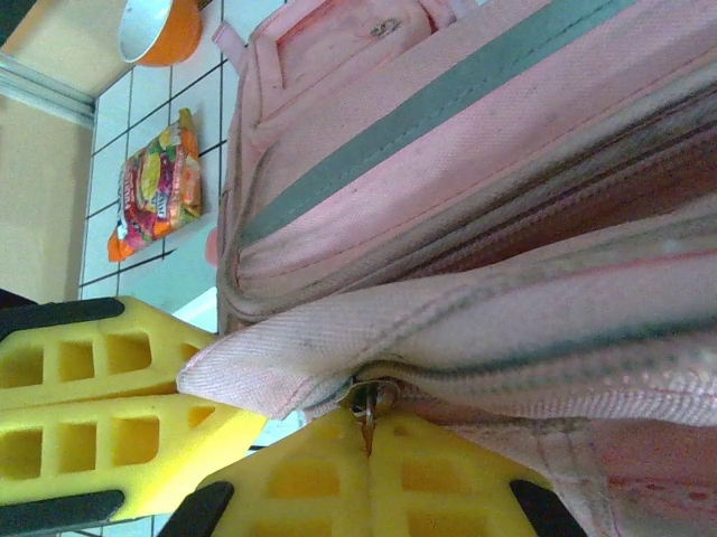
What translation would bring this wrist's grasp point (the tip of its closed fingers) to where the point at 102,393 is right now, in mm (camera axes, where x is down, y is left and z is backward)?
(-6, 62, -10)

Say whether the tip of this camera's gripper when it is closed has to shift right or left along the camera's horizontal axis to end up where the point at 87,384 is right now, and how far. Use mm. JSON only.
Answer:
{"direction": "left", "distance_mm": 66}

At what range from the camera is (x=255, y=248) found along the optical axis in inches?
5.41

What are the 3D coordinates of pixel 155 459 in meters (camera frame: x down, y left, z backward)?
(0.042, 0.046, -0.099)

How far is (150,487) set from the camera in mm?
96

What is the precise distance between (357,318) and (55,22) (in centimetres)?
73.2

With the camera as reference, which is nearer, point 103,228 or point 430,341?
point 430,341

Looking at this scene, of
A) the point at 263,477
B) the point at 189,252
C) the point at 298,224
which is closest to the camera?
the point at 263,477

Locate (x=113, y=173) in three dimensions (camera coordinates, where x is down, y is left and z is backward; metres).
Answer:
(-0.137, 0.336, -0.604)

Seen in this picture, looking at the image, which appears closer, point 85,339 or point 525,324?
point 525,324

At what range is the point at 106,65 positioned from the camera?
0.66 m

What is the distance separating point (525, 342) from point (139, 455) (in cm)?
9.0

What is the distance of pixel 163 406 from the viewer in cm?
10.4

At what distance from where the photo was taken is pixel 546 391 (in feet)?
0.24

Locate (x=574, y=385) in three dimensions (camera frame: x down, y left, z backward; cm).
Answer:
(1.8, -3.4, -7.0)

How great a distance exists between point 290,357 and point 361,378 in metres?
0.01

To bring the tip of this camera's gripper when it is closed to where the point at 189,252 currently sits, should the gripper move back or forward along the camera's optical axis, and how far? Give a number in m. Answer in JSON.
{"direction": "forward", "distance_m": 0.361}

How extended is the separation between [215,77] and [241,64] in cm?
4.6

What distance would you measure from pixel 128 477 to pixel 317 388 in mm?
48

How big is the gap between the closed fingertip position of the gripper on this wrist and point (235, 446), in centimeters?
4.1

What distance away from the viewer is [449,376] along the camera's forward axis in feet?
0.27

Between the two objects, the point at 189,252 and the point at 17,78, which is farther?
the point at 17,78

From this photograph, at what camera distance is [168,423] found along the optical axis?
0.10 metres

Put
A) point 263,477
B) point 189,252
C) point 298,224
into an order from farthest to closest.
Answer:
1. point 189,252
2. point 298,224
3. point 263,477

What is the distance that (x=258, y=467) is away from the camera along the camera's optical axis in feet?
0.23

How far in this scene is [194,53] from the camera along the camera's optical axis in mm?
526

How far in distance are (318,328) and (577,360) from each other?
1.72 inches
